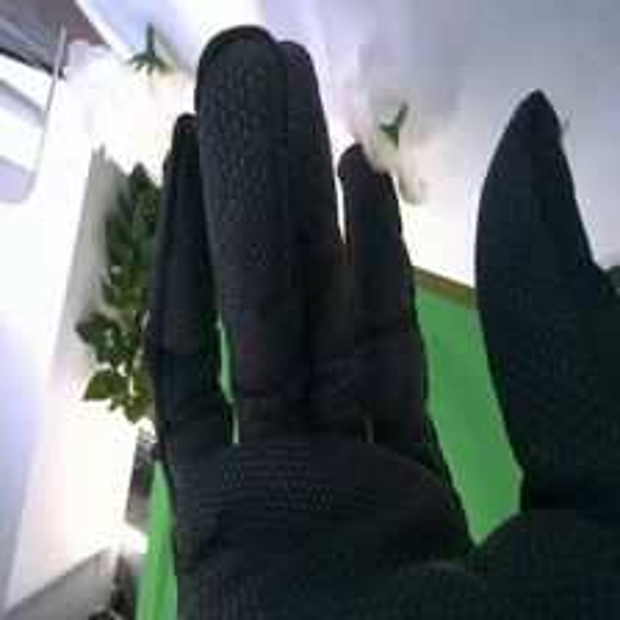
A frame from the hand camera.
Looking through the camera, the white panel at (48, 361) is about 2.3 m away.
Pixel (62, 272) is at a depth of 2.3 m.
In this image, the depth of pixel (59, 444) is roughly 2.4 m.
Pixel (40, 538) appears at a camera distance of 2.4 m.
Pixel (95, 272) is at a depth of 2.5 m.
